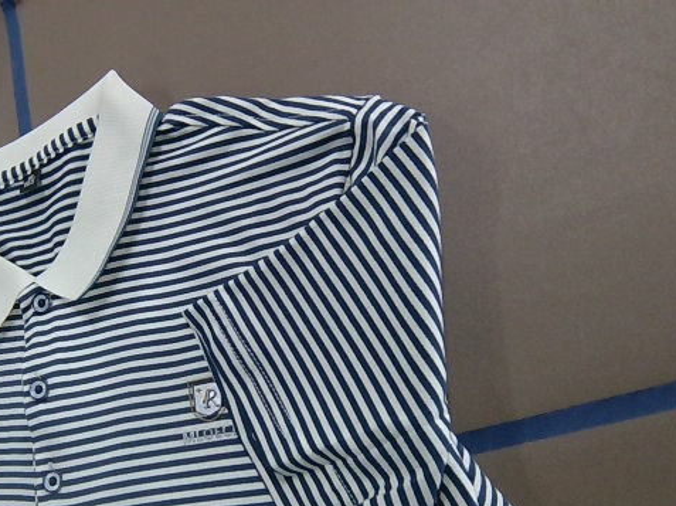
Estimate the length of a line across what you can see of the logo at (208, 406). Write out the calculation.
Actual span ≈ 2.1 cm
Edges: (199, 382), (213, 420)
Apparent span = √((213 − 199)² + (420 − 382)²) = 40 px
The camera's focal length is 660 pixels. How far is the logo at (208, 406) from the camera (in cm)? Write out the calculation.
Depth = focal length × actual span ÷ apparent span = 660 × 2.1 ÷ 40 = 34.6 cm
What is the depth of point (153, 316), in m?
0.343
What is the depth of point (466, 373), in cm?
28.0
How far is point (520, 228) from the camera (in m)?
0.280
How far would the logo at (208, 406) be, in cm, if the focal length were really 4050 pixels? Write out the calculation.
Depth = focal length × actual span ÷ apparent span = 4050 × 2.1 ÷ 40 = 212.6 cm
